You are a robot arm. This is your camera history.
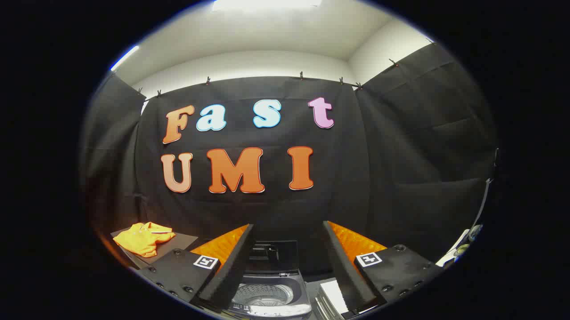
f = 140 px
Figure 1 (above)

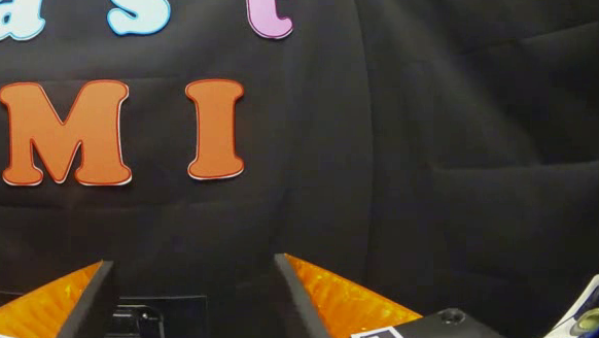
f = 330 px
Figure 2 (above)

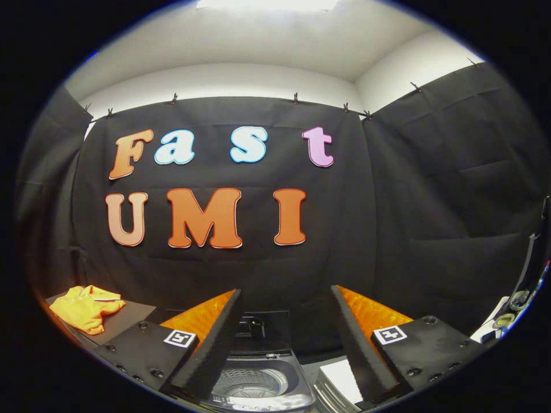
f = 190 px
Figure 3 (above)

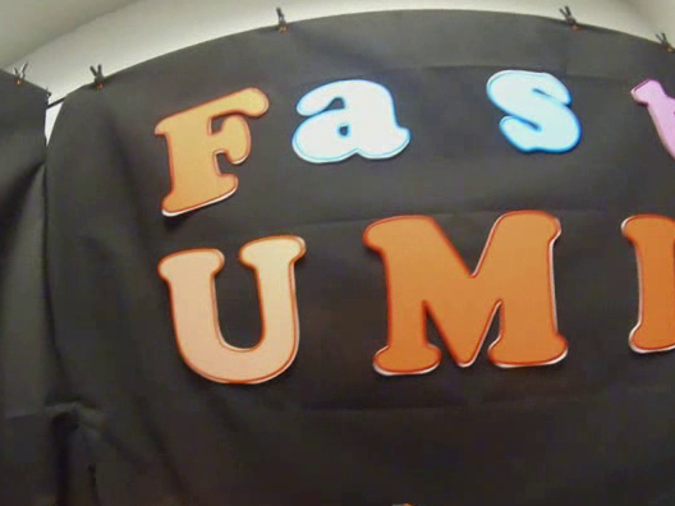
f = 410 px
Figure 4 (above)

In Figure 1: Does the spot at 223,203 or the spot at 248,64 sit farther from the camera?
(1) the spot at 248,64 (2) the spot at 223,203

1

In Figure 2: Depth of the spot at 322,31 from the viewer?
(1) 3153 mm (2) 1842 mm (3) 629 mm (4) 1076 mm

4

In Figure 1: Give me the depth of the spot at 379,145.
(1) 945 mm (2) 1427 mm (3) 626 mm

1

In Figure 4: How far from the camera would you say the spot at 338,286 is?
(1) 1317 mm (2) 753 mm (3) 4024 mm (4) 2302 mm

2

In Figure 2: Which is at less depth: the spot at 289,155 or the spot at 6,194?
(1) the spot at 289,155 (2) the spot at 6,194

2

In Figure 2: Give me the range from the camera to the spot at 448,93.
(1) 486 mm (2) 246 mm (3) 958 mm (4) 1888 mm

3

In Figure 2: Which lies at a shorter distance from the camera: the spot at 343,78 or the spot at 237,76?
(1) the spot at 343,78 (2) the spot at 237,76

2

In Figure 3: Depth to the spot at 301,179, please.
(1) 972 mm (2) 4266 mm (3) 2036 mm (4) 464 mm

1

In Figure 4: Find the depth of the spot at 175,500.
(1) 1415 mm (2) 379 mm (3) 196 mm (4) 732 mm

4

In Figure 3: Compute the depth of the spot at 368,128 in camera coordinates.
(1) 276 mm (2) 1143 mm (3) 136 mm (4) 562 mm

2

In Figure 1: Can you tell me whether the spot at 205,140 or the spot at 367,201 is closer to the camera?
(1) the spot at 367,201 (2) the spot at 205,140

2

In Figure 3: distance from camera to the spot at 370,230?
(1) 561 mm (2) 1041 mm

2

